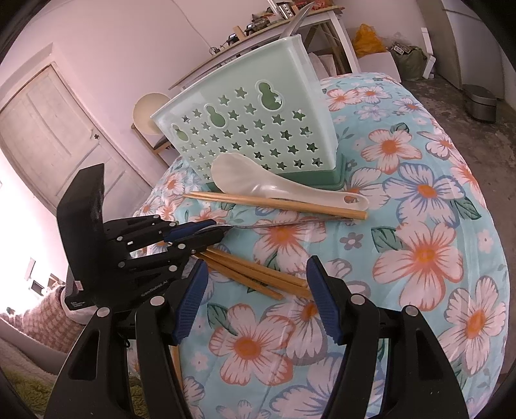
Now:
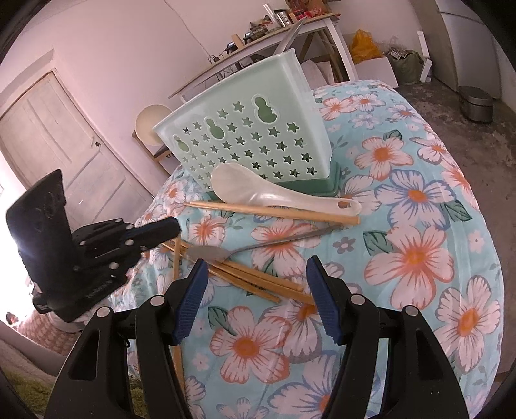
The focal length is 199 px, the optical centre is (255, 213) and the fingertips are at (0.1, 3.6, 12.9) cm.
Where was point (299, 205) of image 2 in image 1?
[304, 198]
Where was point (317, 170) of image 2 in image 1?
[323, 162]
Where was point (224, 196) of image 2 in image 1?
[225, 187]
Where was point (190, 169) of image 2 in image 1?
[189, 159]
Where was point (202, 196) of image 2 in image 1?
[202, 187]
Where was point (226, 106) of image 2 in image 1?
[228, 93]
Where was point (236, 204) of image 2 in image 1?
[237, 195]
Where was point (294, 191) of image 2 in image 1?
[299, 183]
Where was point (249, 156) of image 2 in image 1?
[251, 145]
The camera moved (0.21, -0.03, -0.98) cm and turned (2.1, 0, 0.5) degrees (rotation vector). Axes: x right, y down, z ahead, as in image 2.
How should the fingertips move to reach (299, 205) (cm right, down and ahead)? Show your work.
Match in image 1: (304, 198)
Lens distortion: small
With the camera's turn undone = (304, 198) rotated by (-2.1, 0, -0.5) degrees = (304, 205)
Parallax in x = 304 - 299 = 5 px, too small to triangulate
Depth by eye: about 18.5 cm
Right of the camera = (x - centre x) * depth / focal length = (299 - 255) * 18.5 / 199 = 4.1 cm
Down from the camera = (y - centre y) * depth / focal length = (205 - 213) * 18.5 / 199 = -0.7 cm
Offset = (right, down, depth) - fingertips = (4.1, -0.7, 18.5) - (0.1, 3.6, 12.9) = (4.0, -4.3, 5.6) cm
Would closing now pinch that exact spot? no
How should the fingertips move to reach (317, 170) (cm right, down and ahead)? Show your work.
Match in image 1: (323, 162)
Lens distortion: small
With the camera's turn undone = (323, 162) rotated by (-2.1, 0, -0.5) degrees = (322, 169)
Parallax in x = 322 - 317 = 5 px, too small to triangulate
Depth by eye: about 17.7 cm
Right of the camera: about 5.8 cm
Down from the camera: about -4.0 cm
Offset = (right, down, depth) - fingertips = (5.8, -4.0, 17.7) - (0.1, 3.6, 12.9) = (5.7, -7.6, 4.8) cm
Would closing now pinch that exact spot? no
